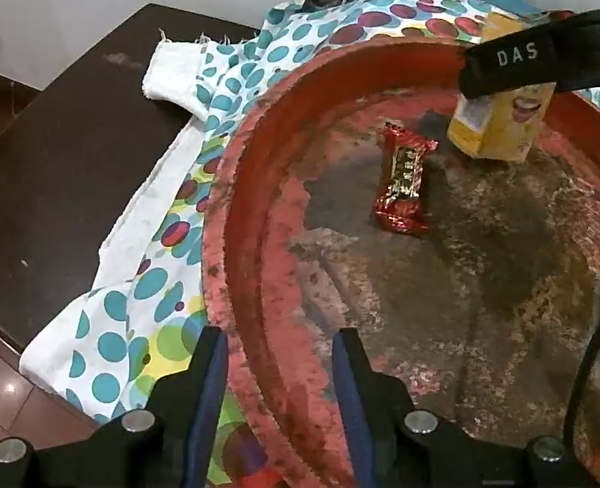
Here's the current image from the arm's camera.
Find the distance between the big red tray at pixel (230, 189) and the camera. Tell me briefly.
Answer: I'd say 18 cm.
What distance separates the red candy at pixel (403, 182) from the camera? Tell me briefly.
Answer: Estimated at 22 cm.
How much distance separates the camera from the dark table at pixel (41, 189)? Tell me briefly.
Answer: 38 cm.
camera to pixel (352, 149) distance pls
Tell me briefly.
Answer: 25 cm.
